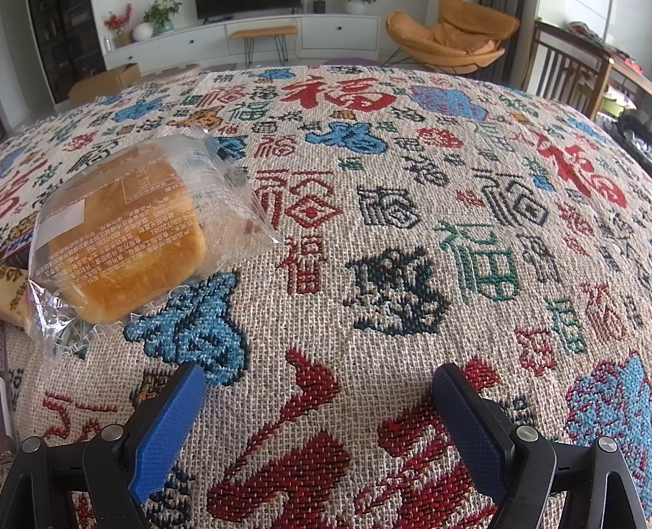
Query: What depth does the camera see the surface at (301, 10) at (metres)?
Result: Roughly 1.989 metres
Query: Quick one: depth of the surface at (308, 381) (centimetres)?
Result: Roughly 11.3 centimetres
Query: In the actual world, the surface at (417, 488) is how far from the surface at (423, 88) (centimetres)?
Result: Roughly 38.4 centimetres
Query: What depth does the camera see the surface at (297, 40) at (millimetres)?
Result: Roughly 2051 millimetres
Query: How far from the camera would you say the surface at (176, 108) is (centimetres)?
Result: Roughly 28.9 centimetres
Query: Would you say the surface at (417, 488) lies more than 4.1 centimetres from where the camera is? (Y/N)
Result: Y
